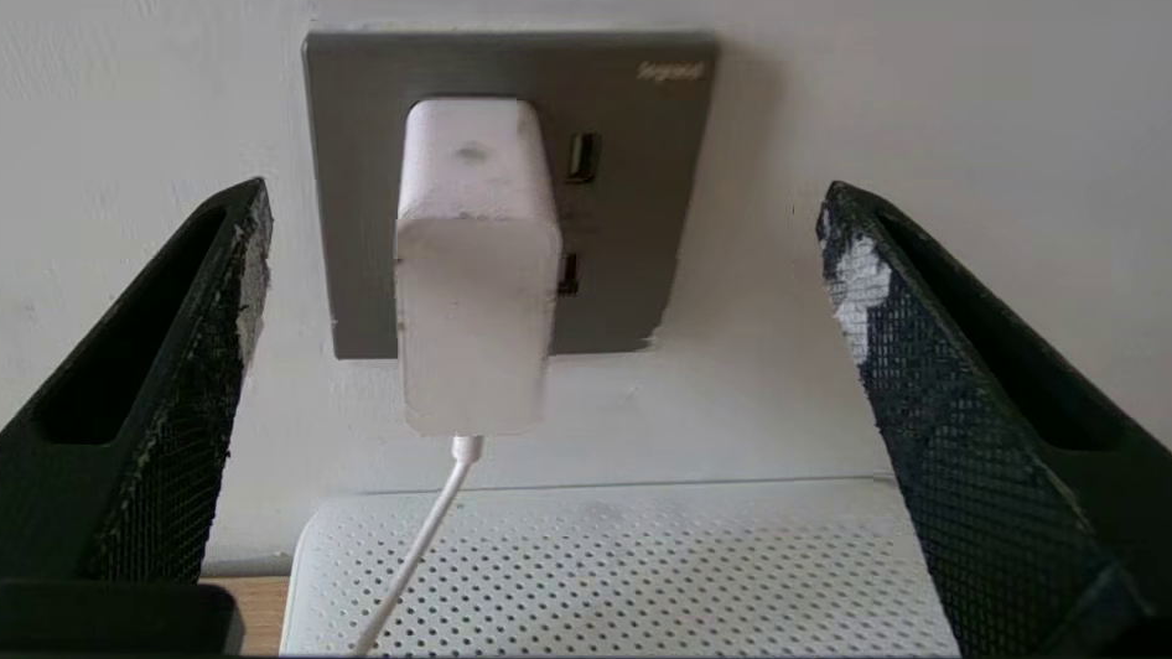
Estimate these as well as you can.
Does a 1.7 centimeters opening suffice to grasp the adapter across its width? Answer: No.
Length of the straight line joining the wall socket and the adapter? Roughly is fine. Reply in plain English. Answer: The distance is about 6 centimeters.
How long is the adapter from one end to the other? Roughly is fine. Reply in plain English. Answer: 7 centimeters, roughly.
